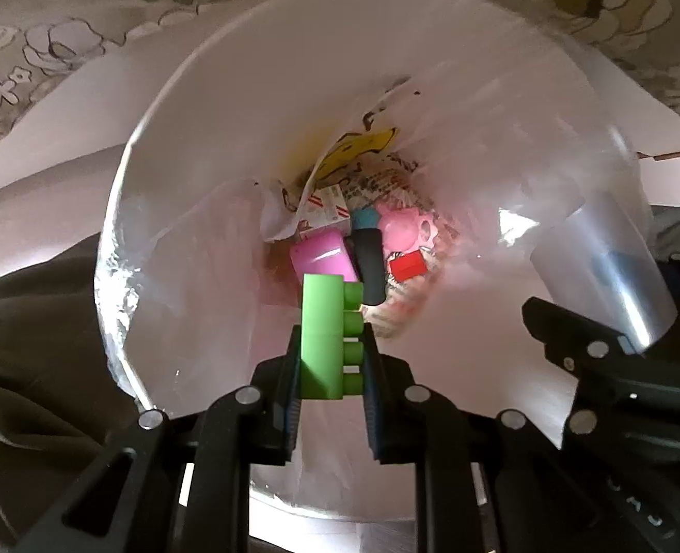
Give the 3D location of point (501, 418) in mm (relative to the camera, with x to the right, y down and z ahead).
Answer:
(41, 37, 68)

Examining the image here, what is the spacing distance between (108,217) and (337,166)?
240mm

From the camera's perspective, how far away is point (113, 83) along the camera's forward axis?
13.5 centimetres

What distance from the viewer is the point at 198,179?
13.5 centimetres

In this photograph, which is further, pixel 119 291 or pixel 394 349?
pixel 394 349

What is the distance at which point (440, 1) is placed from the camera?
3.63 inches

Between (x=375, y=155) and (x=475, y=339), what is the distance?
0.617ft

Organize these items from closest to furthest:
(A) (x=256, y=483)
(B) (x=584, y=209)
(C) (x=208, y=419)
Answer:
(C) (x=208, y=419) < (A) (x=256, y=483) < (B) (x=584, y=209)

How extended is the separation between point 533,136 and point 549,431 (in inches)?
6.54

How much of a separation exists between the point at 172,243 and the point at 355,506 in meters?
0.148

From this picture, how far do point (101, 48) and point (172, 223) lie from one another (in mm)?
94

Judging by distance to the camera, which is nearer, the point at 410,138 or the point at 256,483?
the point at 256,483

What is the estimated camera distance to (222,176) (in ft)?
0.506

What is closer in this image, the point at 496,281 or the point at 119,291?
the point at 119,291

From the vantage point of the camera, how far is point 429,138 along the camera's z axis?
0.731 feet

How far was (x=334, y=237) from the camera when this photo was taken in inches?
12.78

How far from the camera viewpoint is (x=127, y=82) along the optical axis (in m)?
0.140

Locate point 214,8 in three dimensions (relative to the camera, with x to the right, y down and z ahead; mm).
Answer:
(-53, -112, 89)

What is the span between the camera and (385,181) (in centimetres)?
36.1

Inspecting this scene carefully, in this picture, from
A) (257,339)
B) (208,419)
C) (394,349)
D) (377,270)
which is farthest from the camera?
(377,270)

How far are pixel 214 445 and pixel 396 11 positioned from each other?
16.9 cm

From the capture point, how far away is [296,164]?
0.224 m

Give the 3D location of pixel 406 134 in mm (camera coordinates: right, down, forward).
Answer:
(52, -111, 227)
